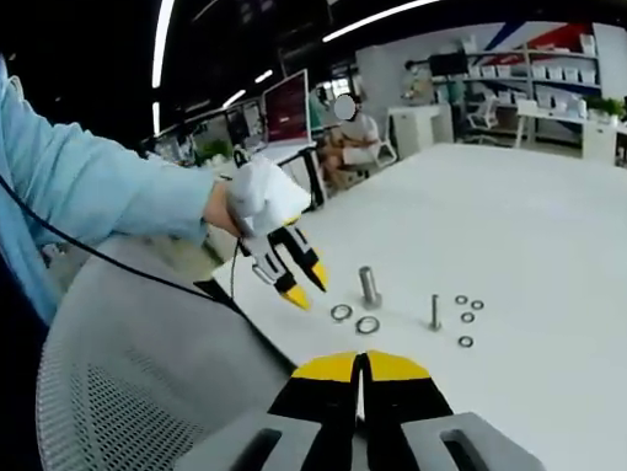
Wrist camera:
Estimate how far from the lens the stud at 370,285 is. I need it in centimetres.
It's about 36.0 cm away.
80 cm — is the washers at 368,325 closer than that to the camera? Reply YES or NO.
YES
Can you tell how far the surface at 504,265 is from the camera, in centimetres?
I'd estimate 35.0 cm.
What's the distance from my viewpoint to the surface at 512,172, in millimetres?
Looks like 657 mm.
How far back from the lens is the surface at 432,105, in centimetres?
Its depth is about 366.6 cm.
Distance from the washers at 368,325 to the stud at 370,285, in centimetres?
5.7 cm
